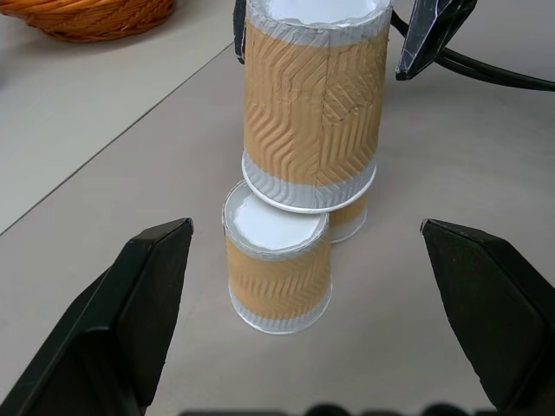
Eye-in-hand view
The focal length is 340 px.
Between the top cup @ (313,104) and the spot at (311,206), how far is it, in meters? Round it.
About 0.05 meters, straight-line.
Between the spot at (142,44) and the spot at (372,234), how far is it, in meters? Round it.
About 0.38 meters, straight-line.
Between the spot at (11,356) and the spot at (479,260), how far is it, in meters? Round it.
About 0.26 meters, straight-line.
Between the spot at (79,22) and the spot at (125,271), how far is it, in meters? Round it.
About 0.45 meters, straight-line.
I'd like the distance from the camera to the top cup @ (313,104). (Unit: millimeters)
Somewhere near 121 millimeters.
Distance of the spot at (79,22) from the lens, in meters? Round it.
Somewhere near 0.39 meters.
